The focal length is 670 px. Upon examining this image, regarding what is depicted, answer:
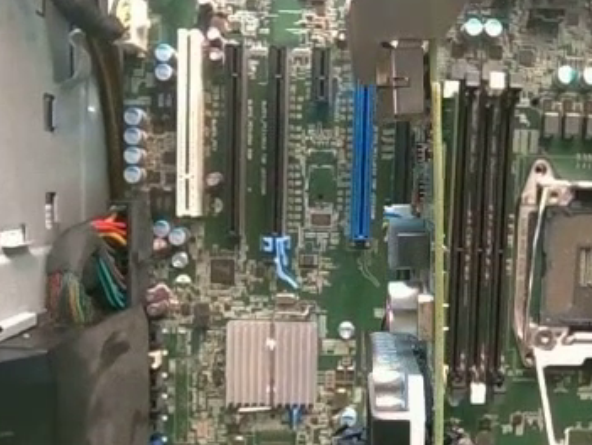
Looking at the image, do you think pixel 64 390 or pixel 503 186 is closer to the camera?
pixel 64 390

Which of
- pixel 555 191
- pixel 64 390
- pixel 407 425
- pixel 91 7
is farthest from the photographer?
pixel 555 191

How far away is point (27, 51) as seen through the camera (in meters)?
0.256

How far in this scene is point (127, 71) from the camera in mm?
330

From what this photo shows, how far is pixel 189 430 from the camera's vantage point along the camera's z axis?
0.337 meters

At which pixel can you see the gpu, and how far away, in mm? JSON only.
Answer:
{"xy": [400, 422], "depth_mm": 123}

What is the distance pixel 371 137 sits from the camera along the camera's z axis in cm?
32.0

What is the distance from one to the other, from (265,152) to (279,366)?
10.5 cm

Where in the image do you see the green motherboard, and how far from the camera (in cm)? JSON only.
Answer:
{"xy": [285, 278], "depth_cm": 31.3}

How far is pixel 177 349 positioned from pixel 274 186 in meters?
0.094

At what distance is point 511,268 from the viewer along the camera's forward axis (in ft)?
1.045

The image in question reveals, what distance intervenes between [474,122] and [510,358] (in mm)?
118

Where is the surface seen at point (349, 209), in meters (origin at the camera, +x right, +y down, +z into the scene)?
(0.027, -0.006, 0.324)

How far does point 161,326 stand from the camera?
0.335 meters

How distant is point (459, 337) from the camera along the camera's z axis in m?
0.320

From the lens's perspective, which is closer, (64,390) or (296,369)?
(64,390)

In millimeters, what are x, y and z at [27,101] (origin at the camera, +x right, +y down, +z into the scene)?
(-97, -44, 256)

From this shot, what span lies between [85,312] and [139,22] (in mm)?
135

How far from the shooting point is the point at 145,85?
1.079ft
